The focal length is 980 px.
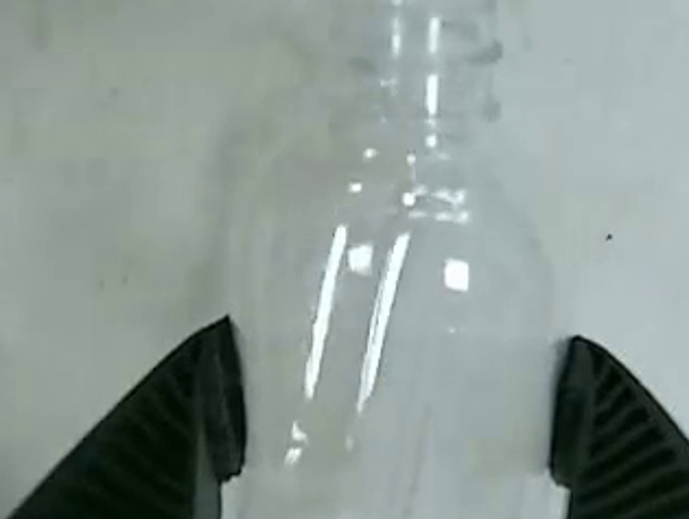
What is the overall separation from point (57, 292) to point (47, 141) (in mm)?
33

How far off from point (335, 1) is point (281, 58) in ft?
0.06

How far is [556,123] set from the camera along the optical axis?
0.21 meters

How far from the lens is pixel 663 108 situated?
21.3cm

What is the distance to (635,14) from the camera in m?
0.21

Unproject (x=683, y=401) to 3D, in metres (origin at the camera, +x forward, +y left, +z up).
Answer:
(0.228, -0.080, -0.034)

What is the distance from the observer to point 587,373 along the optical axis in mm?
111

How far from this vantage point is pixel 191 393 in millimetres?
108

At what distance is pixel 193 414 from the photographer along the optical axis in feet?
0.34

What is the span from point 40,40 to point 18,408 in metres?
0.08

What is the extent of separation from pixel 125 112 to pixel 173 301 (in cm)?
4.2

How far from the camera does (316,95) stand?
0.20 m

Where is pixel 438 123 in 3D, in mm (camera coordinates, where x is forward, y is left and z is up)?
(180, -17, 25)

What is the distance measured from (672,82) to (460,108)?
56mm

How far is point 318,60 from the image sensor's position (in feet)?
0.67

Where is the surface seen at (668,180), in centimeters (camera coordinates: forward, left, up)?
(21.6, -7.2, 1.8)

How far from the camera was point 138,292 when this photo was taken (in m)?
0.22

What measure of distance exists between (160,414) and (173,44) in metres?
0.12
